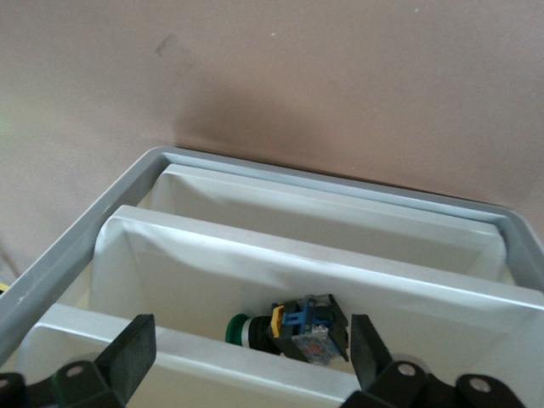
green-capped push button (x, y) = 290,331
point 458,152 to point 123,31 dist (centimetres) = 24
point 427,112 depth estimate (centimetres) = 21
